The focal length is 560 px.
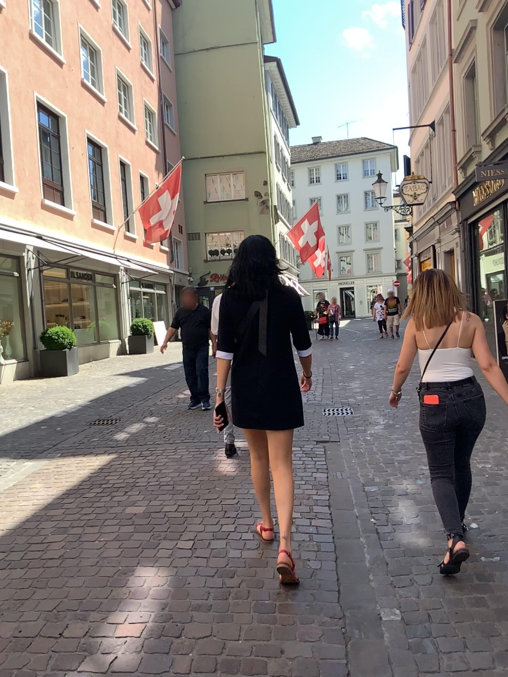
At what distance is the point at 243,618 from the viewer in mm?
2406

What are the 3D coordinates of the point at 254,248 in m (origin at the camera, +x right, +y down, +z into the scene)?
(-0.01, -0.44, 2.84)

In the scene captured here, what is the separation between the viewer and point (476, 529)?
317 cm

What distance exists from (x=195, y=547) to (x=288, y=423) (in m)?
0.90

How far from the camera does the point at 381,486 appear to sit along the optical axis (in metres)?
4.03

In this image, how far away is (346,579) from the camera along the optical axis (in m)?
2.75

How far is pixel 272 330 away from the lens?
9.49 feet

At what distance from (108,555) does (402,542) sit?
1613mm

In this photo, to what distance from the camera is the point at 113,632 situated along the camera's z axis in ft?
7.63

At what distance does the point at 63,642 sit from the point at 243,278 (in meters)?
1.78

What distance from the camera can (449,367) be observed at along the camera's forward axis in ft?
9.55

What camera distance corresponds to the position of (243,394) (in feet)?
9.48

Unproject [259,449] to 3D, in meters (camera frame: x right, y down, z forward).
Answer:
(0.02, 0.63, 3.13)

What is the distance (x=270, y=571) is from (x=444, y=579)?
843 mm

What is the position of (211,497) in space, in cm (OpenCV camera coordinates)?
(-30, 112, 394)

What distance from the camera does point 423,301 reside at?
2965mm

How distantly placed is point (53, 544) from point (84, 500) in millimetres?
722

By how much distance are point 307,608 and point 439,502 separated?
94 cm
